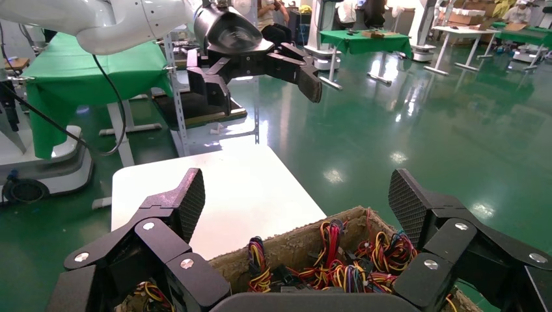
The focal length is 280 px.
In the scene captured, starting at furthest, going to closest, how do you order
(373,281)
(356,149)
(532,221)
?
(356,149)
(532,221)
(373,281)

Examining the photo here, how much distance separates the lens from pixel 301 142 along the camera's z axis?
2517 mm

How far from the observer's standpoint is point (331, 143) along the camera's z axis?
97.82 inches

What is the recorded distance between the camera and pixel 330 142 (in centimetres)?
251.4

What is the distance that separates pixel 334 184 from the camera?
201.1cm

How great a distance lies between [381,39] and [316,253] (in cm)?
354.2

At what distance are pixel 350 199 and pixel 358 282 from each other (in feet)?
5.225

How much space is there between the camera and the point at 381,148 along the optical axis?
7.944ft

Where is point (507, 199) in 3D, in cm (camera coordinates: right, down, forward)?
(155.1, 27.1, 190.0)

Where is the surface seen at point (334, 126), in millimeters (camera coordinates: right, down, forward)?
(552, -318, 2756)

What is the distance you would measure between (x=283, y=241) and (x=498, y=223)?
1879mm

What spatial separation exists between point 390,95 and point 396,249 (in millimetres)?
3454

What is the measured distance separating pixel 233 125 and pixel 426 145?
1.718m

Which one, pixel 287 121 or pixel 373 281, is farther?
pixel 287 121

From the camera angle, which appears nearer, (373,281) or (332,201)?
(373,281)

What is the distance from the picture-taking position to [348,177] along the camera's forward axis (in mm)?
2079

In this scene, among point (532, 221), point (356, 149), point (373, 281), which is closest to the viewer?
point (373, 281)

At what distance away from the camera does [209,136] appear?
1689mm

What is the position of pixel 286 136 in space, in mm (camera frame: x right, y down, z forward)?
(74, -209, 2591)

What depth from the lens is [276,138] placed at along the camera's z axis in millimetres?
2560

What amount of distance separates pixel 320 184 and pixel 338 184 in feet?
0.424

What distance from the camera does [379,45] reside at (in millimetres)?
3425

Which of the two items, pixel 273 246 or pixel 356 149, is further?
pixel 356 149
